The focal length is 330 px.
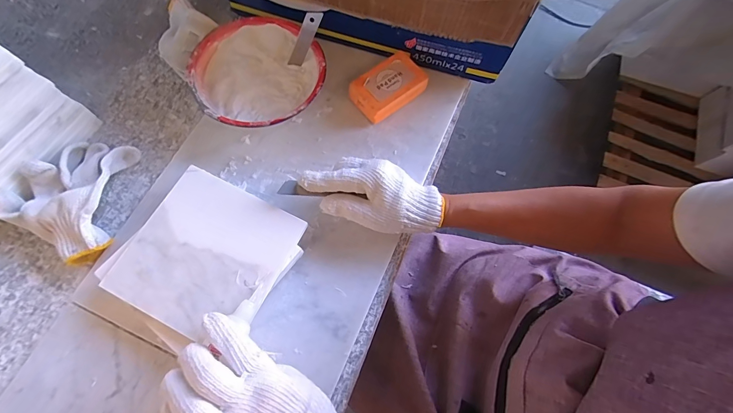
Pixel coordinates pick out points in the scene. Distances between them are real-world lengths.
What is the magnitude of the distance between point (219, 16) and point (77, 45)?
0.21 m

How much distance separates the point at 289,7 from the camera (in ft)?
1.51

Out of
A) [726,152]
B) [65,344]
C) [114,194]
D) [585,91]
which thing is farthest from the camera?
[585,91]

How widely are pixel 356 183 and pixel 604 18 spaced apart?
1386 mm

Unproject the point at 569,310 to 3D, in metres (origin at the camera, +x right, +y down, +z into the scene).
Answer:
(0.218, 0.112, 0.358)

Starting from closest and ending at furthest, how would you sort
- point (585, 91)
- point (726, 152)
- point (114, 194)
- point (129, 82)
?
point (114, 194) → point (129, 82) → point (726, 152) → point (585, 91)

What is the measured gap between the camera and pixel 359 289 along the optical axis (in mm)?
382

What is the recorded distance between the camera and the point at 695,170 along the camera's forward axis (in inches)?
44.20

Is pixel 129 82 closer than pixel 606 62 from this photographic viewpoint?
Yes

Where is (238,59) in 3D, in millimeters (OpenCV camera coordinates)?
(-167, -192, 437)

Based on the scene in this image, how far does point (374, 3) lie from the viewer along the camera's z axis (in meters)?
0.41

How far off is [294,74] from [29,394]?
0.45 meters

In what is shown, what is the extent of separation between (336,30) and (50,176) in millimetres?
403

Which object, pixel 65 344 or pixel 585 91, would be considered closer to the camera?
pixel 65 344

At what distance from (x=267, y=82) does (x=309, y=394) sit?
14.35 inches

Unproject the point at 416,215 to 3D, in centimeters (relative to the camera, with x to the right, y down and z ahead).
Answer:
(5.3, 1.0, 35.8)

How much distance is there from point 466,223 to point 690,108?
4.551 feet

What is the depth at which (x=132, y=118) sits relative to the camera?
0.46 metres

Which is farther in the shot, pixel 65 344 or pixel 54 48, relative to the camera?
pixel 54 48

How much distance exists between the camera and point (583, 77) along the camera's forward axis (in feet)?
4.13

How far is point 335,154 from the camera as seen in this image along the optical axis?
436 mm

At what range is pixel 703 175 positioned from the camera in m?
1.12

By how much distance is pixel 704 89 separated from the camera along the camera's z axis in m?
1.14
